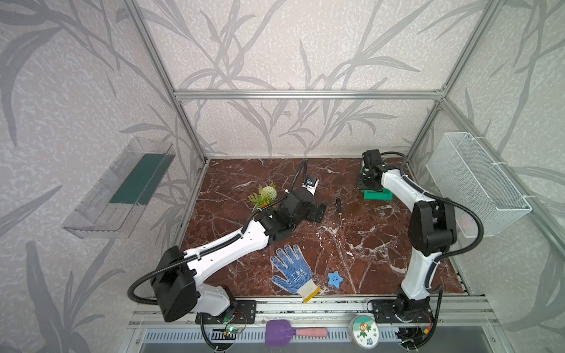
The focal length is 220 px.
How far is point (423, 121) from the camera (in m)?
1.094
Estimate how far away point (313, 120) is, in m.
1.099
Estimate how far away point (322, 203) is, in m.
0.701
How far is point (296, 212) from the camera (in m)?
0.585
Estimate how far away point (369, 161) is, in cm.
79.9
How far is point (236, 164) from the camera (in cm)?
120.8
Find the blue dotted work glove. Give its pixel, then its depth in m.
(299, 281), 0.817 m
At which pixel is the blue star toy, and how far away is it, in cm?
(335, 279), 81.1 cm
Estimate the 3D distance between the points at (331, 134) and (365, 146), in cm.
22.1
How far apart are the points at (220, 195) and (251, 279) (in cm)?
44.1
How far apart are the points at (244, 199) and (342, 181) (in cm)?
50.9
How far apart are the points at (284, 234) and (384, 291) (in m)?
0.512
